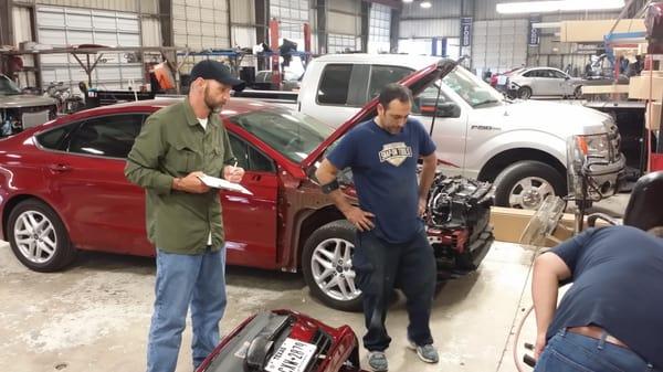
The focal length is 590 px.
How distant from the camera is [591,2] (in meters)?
12.7

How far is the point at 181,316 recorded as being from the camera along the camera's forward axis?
2955 millimetres

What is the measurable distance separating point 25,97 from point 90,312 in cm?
983

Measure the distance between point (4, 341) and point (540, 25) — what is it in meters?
10.2

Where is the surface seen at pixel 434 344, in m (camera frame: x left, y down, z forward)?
(-0.67, 1.04, 3.81)

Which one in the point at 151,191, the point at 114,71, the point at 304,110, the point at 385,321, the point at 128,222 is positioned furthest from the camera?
the point at 114,71

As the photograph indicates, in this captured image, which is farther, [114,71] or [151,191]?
[114,71]

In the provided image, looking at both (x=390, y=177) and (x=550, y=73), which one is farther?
(x=550, y=73)

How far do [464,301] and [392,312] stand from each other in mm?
590

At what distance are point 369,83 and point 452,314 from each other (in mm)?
3324

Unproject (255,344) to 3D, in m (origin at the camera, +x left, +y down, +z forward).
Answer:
(0.33, 0.69, 2.53)

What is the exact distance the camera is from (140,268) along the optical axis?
5.24 m

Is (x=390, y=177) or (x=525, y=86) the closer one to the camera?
(x=390, y=177)

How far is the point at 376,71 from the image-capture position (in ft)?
22.1

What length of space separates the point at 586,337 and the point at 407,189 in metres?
1.65

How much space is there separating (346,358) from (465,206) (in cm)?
178

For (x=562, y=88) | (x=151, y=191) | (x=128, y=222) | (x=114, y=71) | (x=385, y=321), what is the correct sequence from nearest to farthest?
1. (x=151, y=191)
2. (x=385, y=321)
3. (x=128, y=222)
4. (x=114, y=71)
5. (x=562, y=88)

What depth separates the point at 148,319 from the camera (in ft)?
13.9

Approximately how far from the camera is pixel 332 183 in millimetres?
3361

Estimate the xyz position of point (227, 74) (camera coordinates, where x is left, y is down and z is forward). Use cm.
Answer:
(51, -54, 285)

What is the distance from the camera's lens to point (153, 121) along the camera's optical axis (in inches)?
113

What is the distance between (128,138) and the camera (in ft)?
15.8

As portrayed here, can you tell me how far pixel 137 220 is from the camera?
4.67m
